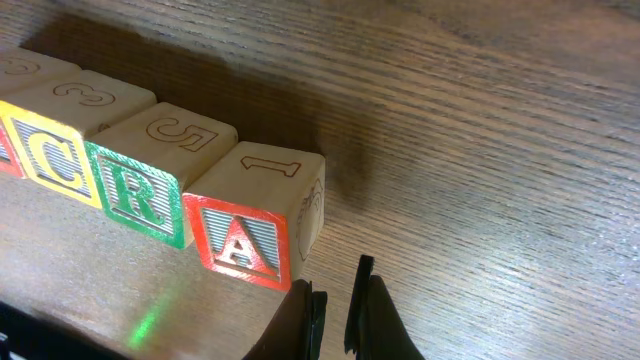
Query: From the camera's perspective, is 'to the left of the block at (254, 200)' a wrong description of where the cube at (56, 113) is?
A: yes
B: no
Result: B
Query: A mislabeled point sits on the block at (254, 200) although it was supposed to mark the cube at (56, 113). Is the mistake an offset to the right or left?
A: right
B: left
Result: A
